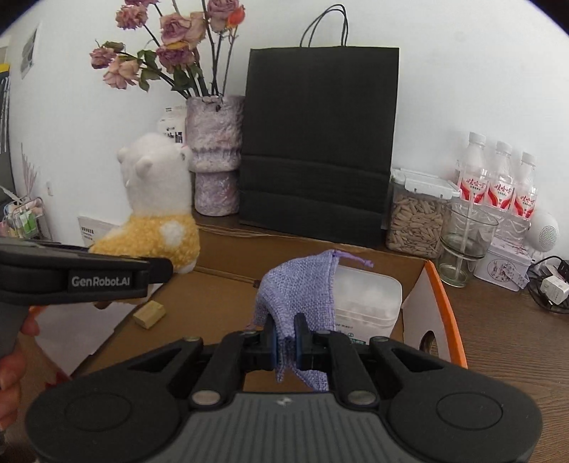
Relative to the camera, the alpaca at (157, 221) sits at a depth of 7.0 in.
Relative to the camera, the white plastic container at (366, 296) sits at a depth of 7.4 in.
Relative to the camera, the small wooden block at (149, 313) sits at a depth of 9.7 in.
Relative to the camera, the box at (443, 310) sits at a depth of 7.1 in.
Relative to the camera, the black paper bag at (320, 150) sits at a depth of 15.0 in.
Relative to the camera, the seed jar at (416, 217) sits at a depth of 14.6 in.
